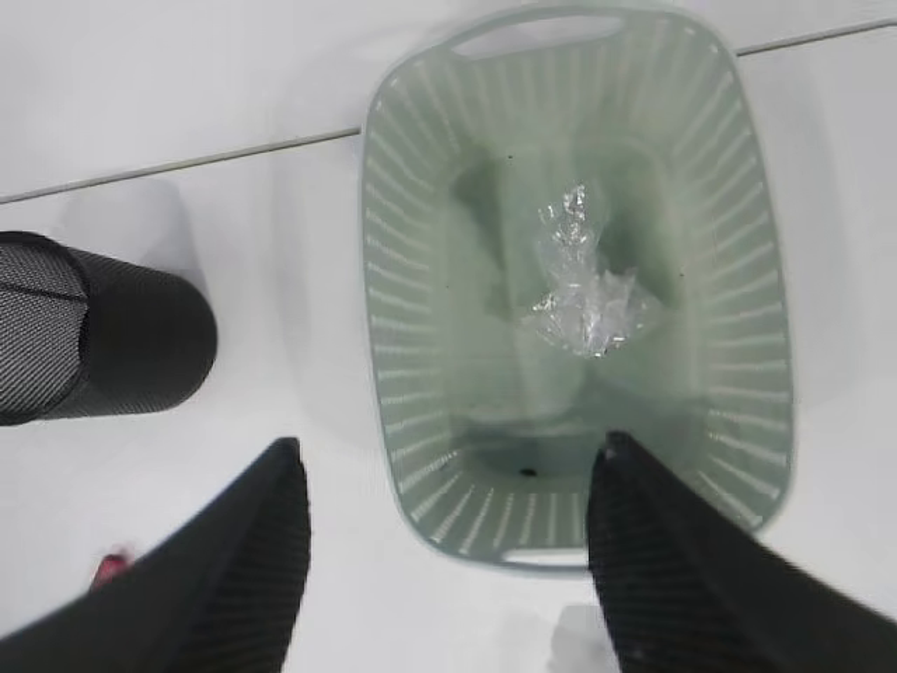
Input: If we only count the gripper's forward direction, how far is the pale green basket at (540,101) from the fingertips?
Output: Something like 23.6 cm.
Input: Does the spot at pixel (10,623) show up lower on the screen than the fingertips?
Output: Yes.
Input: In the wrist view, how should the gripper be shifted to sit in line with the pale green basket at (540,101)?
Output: Translate 5.0 cm to the right and 2.9 cm up.
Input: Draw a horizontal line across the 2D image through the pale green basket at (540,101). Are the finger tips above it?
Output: No.
